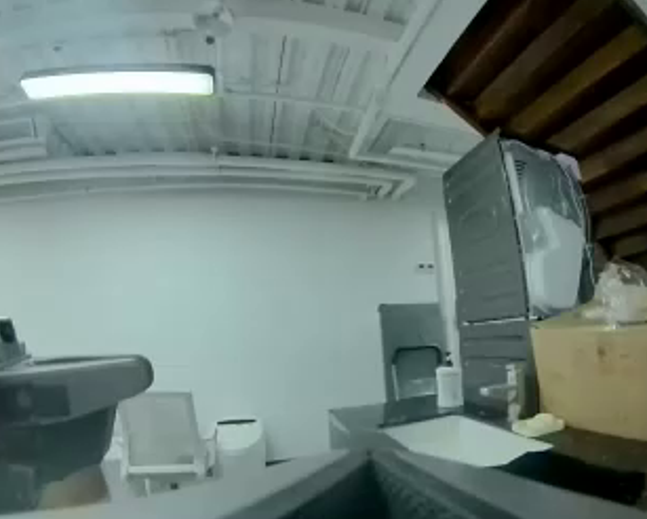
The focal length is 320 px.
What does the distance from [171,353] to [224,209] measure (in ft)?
4.437

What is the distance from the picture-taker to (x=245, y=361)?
2616mm

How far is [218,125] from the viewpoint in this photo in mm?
2632

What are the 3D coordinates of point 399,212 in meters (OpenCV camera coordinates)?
(0.801, -0.517, 3.323)

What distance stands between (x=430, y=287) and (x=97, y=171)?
10.918 feet

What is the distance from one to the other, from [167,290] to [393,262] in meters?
2.126

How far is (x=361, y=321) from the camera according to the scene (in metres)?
2.908

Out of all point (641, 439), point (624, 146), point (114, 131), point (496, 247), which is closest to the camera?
point (641, 439)

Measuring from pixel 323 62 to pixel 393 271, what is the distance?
1.961 m

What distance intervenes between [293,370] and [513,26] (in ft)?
9.552

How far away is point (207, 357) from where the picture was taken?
2.571m

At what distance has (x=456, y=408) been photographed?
3.202 ft

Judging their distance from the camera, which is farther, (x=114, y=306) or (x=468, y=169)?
(x=114, y=306)

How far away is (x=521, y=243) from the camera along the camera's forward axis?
3.780 ft

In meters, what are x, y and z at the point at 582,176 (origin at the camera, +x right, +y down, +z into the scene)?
(1.835, -0.653, 1.831)

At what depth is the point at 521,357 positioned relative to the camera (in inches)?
42.67

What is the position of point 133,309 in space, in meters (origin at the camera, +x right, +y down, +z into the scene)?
(-1.648, 0.396, 2.577)

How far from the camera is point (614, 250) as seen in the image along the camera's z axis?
6.830ft

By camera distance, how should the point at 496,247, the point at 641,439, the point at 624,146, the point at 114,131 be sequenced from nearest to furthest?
the point at 641,439, the point at 496,247, the point at 624,146, the point at 114,131

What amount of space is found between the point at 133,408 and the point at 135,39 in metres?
2.195

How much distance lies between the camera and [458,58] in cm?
183.2

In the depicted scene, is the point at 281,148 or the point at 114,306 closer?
the point at 114,306

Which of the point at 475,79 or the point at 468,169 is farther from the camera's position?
the point at 475,79
